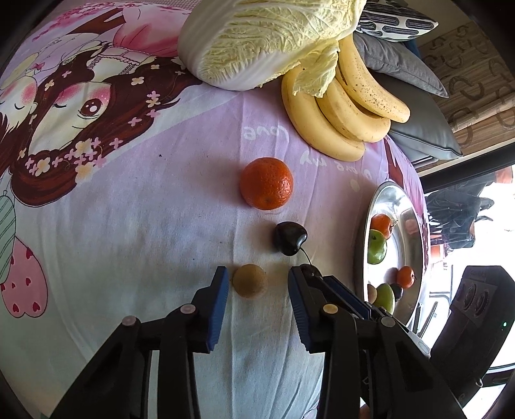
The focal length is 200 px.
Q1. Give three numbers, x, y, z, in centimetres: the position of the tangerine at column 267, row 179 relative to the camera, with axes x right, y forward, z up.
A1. 0.7, 12.9, 2.8

